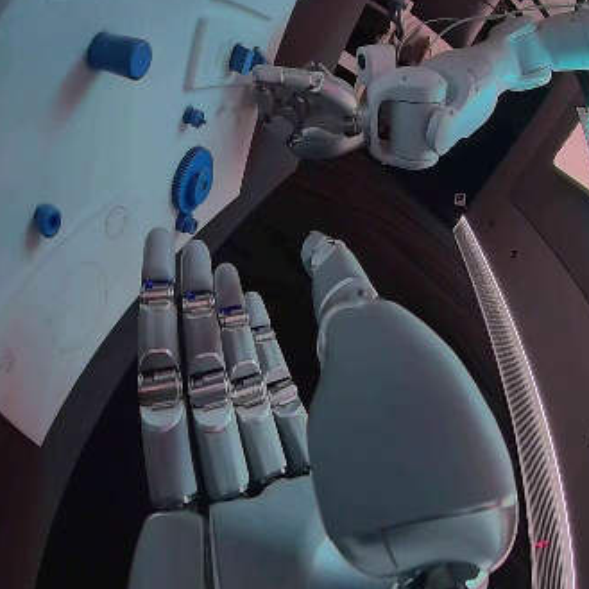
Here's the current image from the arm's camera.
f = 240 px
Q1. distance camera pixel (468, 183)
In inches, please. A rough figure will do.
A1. 96 in

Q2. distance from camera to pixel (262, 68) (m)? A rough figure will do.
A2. 0.23 m

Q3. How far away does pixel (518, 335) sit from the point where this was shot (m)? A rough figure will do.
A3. 1.33 m

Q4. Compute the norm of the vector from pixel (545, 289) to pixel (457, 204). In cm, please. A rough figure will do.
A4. 169 cm

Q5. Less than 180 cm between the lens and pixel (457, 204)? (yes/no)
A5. No

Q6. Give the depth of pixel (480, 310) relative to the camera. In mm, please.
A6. 1848 mm

